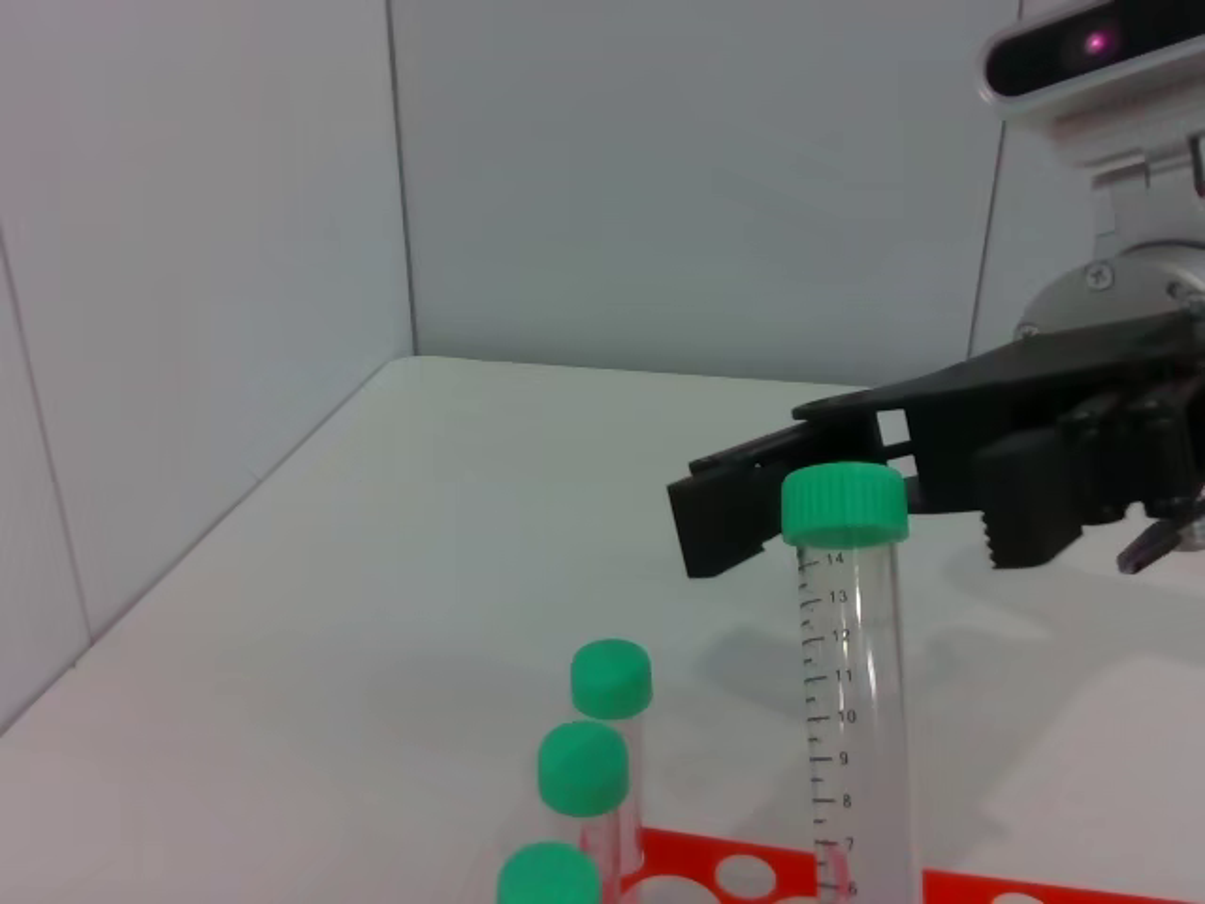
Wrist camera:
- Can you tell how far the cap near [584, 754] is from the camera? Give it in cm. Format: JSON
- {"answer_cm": 25.9}
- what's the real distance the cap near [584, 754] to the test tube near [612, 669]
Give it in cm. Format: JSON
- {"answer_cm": 3.3}
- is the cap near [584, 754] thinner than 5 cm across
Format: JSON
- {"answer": true}
